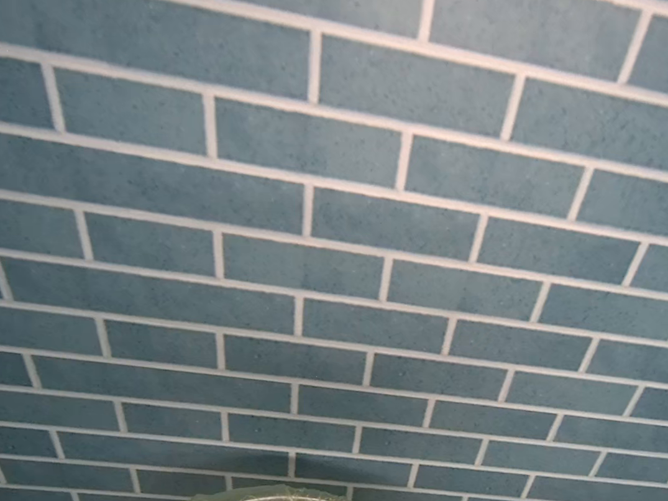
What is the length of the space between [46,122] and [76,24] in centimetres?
6.1

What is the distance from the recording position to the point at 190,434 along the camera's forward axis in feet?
1.327

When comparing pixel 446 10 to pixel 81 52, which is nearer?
pixel 446 10

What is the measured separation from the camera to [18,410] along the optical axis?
410 mm

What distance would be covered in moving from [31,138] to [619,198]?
395 millimetres

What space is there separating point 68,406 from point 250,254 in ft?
0.749

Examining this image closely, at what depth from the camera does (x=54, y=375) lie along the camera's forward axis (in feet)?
1.286

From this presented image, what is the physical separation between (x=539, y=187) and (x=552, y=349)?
13.6 cm

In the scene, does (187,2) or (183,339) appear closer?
(187,2)

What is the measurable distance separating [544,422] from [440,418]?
0.337 feet

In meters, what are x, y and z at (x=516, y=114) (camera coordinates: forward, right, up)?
(0.271, 0.119, 0.080)

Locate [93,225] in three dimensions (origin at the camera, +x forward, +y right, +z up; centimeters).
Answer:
(33.7, -16.6, 1.2)

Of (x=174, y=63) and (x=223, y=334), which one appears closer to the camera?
(x=174, y=63)

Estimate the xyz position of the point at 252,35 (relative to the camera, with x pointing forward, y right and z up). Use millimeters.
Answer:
(279, -44, 113)

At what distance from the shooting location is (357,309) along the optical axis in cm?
33.7

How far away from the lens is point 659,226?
0.282 metres

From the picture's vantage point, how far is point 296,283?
1.100 feet

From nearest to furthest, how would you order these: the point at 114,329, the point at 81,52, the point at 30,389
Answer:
the point at 81,52 → the point at 114,329 → the point at 30,389

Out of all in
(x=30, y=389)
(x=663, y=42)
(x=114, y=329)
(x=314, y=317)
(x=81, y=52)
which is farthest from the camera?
(x=30, y=389)

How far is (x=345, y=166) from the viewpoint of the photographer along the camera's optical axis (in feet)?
0.980

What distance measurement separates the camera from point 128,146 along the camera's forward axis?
12.30 inches

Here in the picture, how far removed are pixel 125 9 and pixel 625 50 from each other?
292mm

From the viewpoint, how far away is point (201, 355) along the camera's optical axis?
0.369 metres
